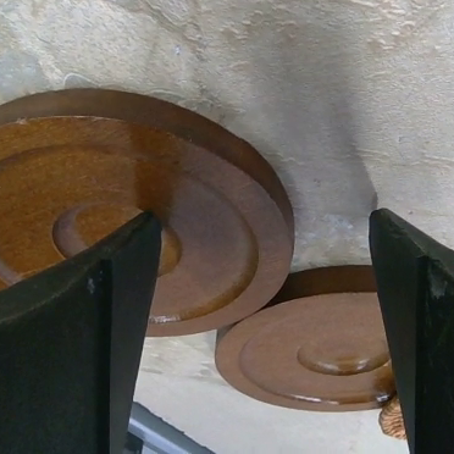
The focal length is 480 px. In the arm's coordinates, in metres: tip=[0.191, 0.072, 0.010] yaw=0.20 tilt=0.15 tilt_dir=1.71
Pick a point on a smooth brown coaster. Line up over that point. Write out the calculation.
Smooth brown coaster: pixel (53, 170)
Going straight down, the gripper lands at: (264, 218)
Offset right in the image ≈ -0.057 m
Offset up in the image ≈ 0.025 m
Image right, in the arm's axes = (cos(yaw), sin(yaw)) = (cos(0.20), sin(0.20)) = (0.980, 0.199)
Image up, in the arm's axes = (-sin(yaw), cos(yaw)) = (-0.199, 0.980)
Move = offset right × image right + offset up × image up = -0.057 × (0.980, 0.199) + 0.025 × (-0.199, 0.980) = (-0.061, 0.013) m
Target = tip + move = (0.191, 0.072) + (-0.061, 0.013) = (0.130, 0.085) m
Distance to move = √((-0.061)² + 0.013²) = 0.062 m
Already lined up (within 0.02 m)? 0.062 ≥ 0.02, so no
